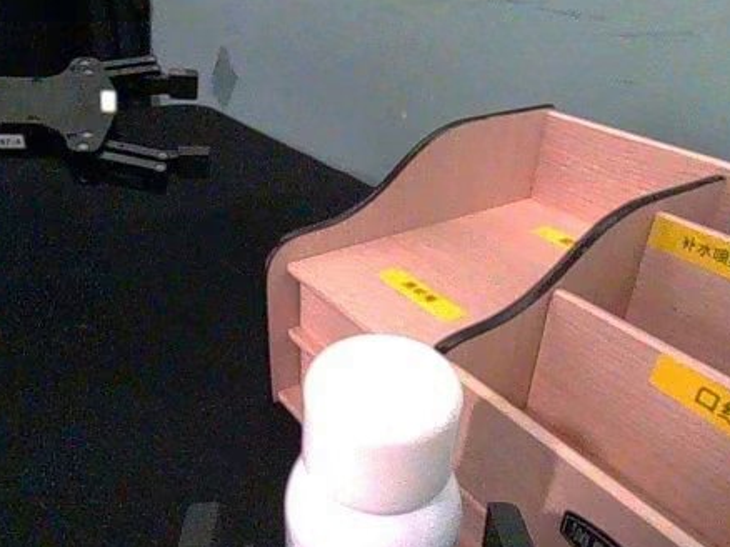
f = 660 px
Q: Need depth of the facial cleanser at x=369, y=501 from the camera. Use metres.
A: 0.14 m
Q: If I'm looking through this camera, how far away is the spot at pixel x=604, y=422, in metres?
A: 0.26 m
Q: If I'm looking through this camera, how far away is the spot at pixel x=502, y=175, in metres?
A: 0.39 m
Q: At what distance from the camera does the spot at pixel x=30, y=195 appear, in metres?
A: 0.59 m
